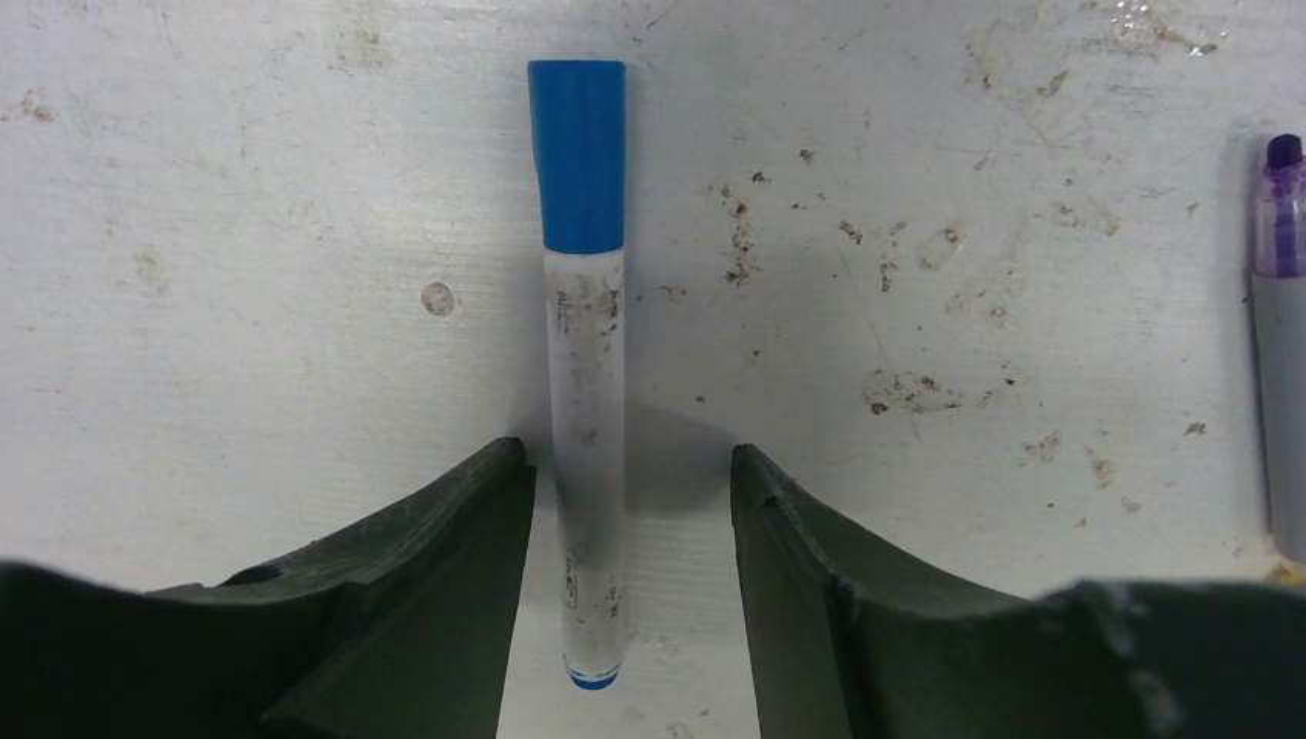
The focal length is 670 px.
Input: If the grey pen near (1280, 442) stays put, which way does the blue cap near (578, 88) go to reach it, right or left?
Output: right
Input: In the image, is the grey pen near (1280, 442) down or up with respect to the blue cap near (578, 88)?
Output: down
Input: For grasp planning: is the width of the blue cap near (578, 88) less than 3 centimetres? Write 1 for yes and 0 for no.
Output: 1
